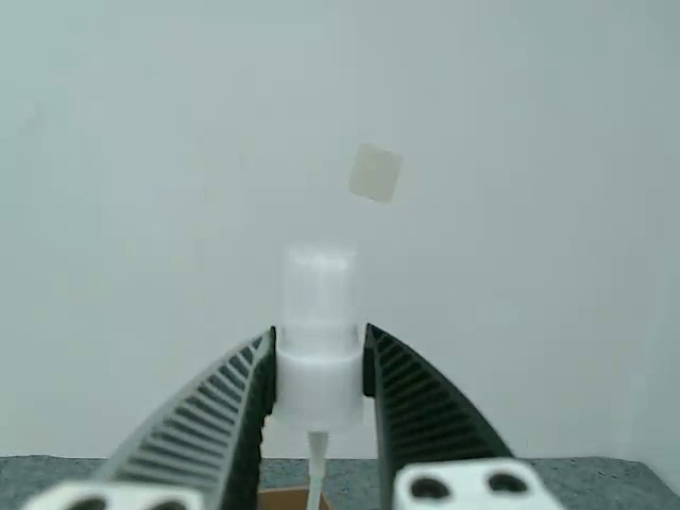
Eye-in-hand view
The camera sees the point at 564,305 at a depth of 79.8 cm.
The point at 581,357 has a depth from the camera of 83.6 cm.
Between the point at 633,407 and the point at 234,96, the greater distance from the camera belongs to the point at 633,407.
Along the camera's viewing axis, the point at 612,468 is 86.8 cm out.
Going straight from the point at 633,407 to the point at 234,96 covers 89.2 cm.
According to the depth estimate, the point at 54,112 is 52.9 cm from the camera.
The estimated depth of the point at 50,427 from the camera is 57.5 cm.
